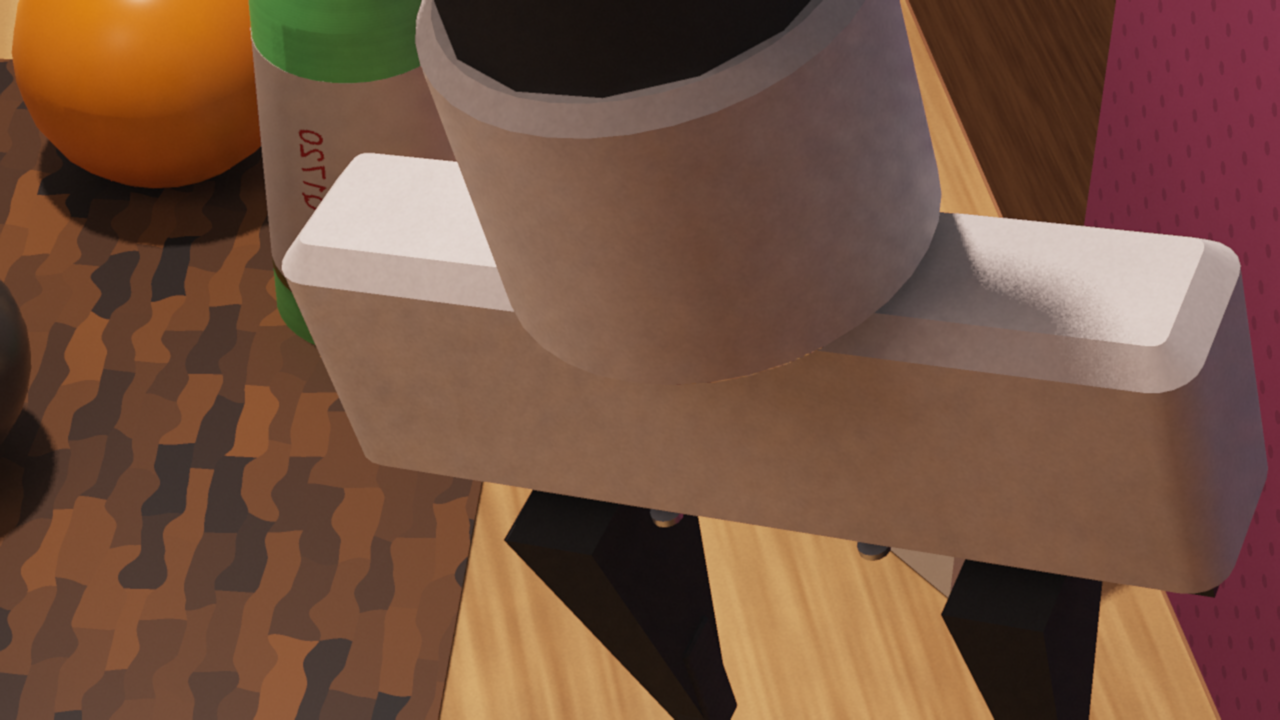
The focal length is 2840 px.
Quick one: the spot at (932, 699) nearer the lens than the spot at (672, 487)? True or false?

False.

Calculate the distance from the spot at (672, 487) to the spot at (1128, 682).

304 millimetres.

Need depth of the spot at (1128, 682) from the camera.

694 millimetres.

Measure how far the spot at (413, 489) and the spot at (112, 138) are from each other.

143 millimetres.

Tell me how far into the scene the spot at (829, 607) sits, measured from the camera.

713 millimetres.

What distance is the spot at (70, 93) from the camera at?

794 millimetres.

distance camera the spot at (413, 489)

741 millimetres.

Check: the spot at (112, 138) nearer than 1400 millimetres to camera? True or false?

True.

